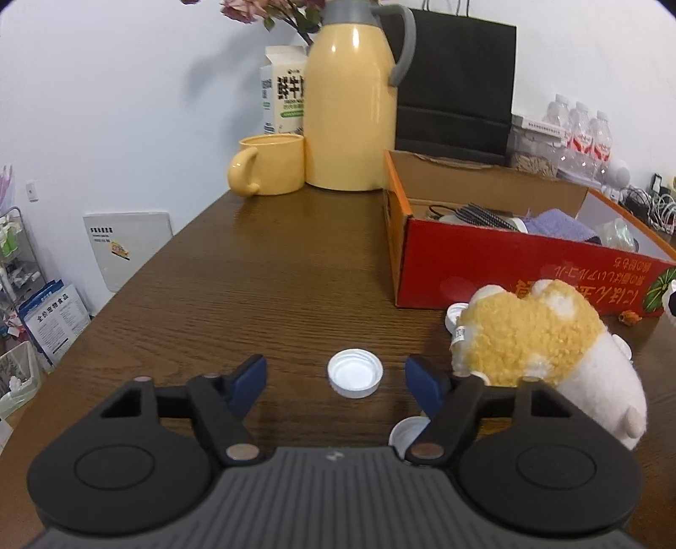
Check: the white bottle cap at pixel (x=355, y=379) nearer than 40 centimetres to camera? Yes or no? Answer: Yes
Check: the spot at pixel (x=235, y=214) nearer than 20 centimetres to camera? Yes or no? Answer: No
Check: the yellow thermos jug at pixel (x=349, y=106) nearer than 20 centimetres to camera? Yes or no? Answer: No
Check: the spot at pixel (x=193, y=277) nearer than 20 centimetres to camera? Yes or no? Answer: No
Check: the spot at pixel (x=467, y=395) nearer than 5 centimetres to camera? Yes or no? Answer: No
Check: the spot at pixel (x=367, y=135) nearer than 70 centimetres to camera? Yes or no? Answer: Yes
